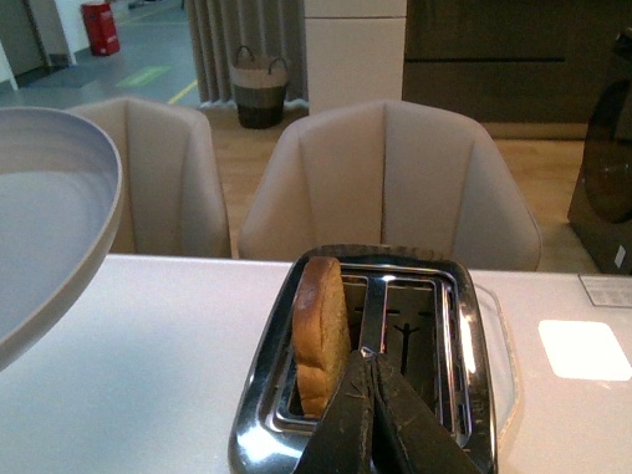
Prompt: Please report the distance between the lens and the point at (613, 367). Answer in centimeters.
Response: 56.5 cm

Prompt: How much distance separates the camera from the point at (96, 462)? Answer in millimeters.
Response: 477 mm

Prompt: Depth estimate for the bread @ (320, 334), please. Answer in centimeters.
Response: 30.1 cm

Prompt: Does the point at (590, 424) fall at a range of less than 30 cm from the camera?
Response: no

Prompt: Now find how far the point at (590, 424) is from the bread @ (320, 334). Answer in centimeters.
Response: 37.3 cm

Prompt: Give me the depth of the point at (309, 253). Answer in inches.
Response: 17.2 in

